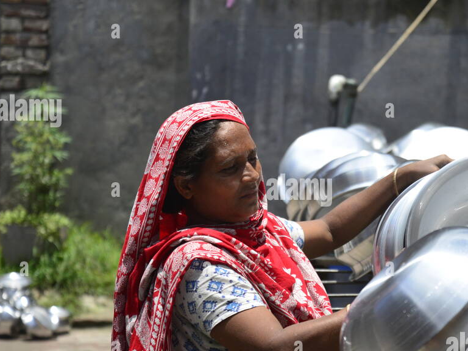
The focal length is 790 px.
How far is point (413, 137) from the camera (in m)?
2.936
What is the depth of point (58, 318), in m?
5.402
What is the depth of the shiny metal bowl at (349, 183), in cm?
235.4
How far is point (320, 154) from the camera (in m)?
2.988
